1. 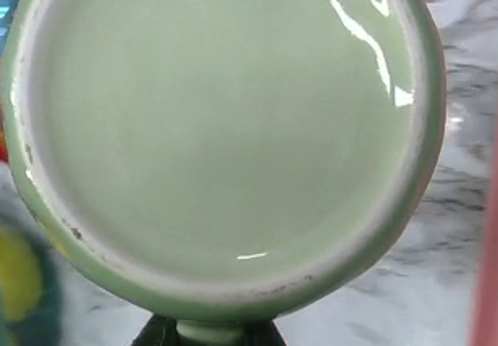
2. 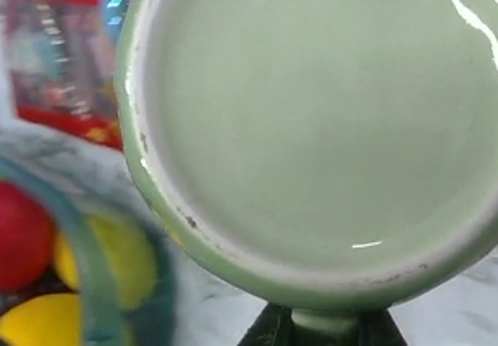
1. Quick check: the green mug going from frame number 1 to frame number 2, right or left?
Right.
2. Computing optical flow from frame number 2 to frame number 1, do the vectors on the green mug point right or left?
Left.
